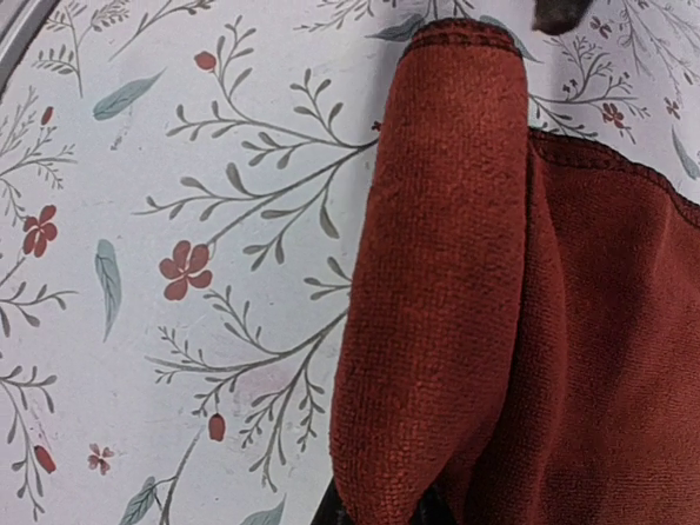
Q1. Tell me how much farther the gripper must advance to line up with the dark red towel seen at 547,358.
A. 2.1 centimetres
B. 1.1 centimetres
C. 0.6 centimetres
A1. A

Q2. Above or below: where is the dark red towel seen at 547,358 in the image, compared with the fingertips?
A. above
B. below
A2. A

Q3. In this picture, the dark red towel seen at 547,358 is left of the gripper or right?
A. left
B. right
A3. B

